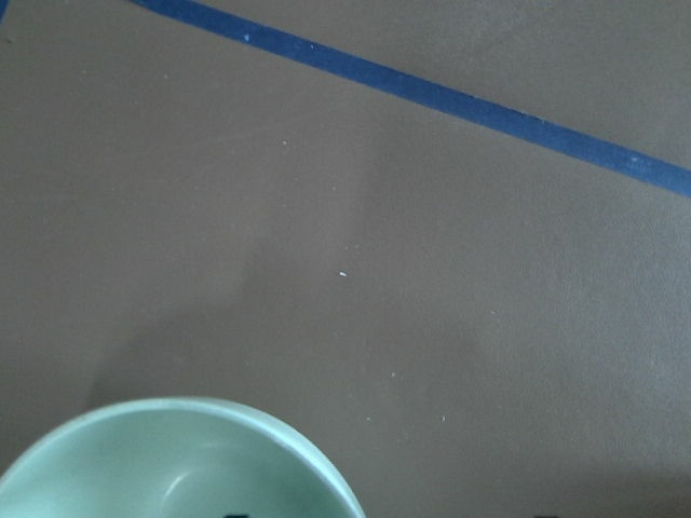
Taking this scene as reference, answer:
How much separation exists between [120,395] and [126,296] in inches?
1.62

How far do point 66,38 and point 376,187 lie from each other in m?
0.150

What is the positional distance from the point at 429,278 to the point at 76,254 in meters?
0.148

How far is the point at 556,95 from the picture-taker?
200 millimetres

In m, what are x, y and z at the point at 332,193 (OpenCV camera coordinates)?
(-0.006, -0.026, 0.205)

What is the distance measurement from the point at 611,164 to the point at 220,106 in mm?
160

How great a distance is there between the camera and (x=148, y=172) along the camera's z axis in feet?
0.690

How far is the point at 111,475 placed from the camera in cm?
18.3

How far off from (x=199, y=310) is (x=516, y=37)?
17.1 cm

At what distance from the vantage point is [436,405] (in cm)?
19.8

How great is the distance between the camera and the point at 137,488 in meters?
0.190

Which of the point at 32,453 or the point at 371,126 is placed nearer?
the point at 32,453

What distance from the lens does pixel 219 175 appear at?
0.684 feet

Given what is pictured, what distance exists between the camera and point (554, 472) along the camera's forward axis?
0.194 meters

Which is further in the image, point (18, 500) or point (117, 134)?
point (117, 134)

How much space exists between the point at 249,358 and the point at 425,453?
0.080m

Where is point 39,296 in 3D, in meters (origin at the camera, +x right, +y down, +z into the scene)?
(-0.130, 0.017, 0.211)

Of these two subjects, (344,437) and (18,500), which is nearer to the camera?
(18,500)

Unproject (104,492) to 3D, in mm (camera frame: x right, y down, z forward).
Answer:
(-90, 87, 184)

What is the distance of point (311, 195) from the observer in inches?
8.08

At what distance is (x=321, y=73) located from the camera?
0.680 ft
